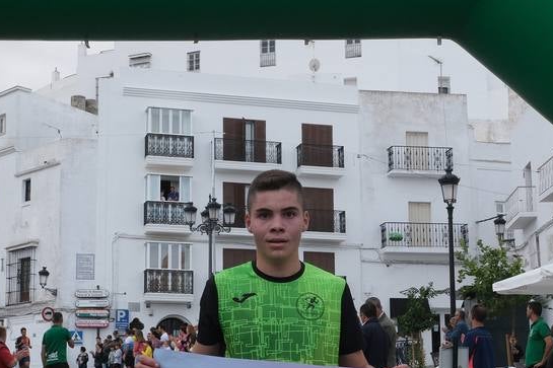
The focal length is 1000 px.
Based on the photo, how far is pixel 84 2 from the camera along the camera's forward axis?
7842mm

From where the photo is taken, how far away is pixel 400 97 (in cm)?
4749

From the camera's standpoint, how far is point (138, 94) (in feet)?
143

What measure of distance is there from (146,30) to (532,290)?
31.6ft

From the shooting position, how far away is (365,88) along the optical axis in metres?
52.4

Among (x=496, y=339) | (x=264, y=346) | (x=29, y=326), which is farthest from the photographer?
(x=29, y=326)

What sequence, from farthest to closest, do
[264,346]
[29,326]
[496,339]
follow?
[29,326] → [496,339] → [264,346]

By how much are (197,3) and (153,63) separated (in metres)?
49.0

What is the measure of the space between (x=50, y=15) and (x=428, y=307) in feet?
107

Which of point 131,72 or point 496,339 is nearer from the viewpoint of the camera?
point 496,339

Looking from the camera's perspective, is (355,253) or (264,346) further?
(355,253)

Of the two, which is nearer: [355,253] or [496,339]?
[496,339]

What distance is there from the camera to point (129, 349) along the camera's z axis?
34.8 metres

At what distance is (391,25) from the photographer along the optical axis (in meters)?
8.41

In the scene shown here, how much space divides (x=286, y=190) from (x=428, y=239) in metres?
43.4

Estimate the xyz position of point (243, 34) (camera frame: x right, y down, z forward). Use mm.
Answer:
(-285, -1223, 8443)

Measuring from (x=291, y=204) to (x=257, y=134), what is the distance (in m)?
41.9

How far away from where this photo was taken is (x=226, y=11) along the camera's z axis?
26.4 feet

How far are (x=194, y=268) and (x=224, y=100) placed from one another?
7.57 meters

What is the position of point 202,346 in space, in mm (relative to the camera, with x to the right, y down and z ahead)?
(-246, 540, 3291)

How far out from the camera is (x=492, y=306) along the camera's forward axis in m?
30.8

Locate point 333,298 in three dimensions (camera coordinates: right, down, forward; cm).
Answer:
(18, 37, 326)

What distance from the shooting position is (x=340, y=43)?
57.7 metres
